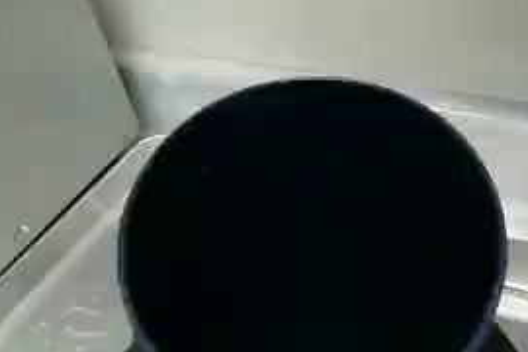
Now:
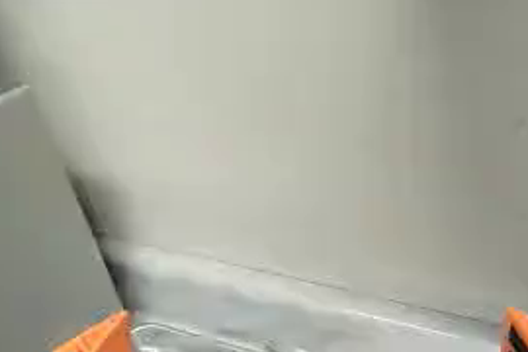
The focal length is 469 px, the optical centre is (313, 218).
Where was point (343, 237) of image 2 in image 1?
[370, 6]
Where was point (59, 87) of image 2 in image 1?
out of view
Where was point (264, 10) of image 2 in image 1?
out of view
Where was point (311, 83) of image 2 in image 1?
out of view
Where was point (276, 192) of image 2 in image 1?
out of view
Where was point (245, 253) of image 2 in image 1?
[262, 44]
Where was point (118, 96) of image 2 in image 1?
out of view
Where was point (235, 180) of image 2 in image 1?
out of view
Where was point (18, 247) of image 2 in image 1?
out of view
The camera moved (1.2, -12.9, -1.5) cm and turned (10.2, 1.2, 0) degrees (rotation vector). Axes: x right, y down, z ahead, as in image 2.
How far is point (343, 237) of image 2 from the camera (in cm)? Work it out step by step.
Match in image 1: (370, 6)
Lens distortion: small
Without the rotation = (370, 6) rotated by (-10.2, -1.2, 0) degrees = (357, 100)
Disparity in y = 100 - 237 = -137 px
Pixels from centre = 100 - 218 = -118 px
Depth = (focal length * move down - pixels from centre * move ahead) / disparity = (469 * (-12.9) - (-118) * (-1.5)) / (-137) = (-6050.1 - 177) / (-137) = -6227.1 / (-137) = 45.5 cm
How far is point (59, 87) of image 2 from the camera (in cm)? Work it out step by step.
Match in image 1: out of view, so can't triangulate
Depth ≈ 46.4 cm
